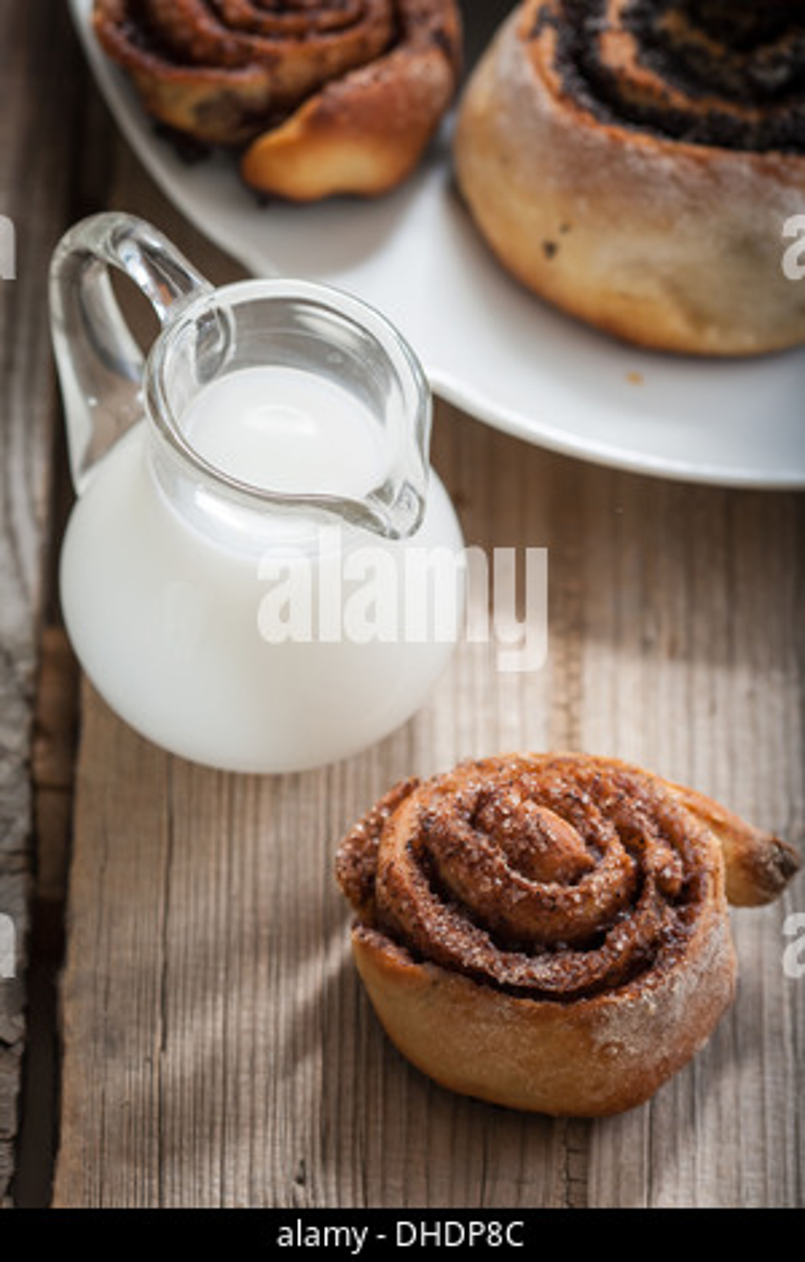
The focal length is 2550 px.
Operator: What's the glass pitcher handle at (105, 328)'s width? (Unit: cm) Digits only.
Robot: 2.1
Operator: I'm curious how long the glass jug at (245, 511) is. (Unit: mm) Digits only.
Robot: 102
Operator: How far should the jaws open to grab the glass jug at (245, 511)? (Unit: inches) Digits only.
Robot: 2.7
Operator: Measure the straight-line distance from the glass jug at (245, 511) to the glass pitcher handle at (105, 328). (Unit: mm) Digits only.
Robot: 62
